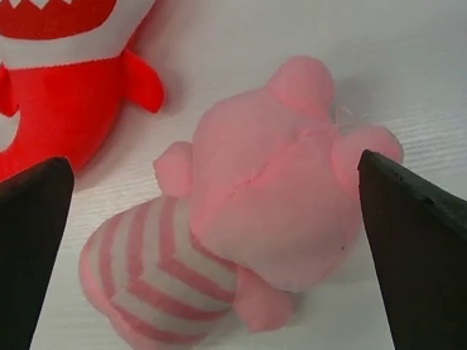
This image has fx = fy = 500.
If the picture were mirrored top-to-bottom, would the pink plush toy then sit nearer the bottom edge than the striped torso?
(A) yes
(B) no
Answer:
(A)
Which way should the striped torso be pushed to move it toward the middle of the photo, right or left?
(A) left
(B) right
Answer:
(B)
To set a block down between the striped torso and the pink plush toy in the image, which side of the pink plush toy should it go on, right or left?
(A) left
(B) right
Answer:
(A)
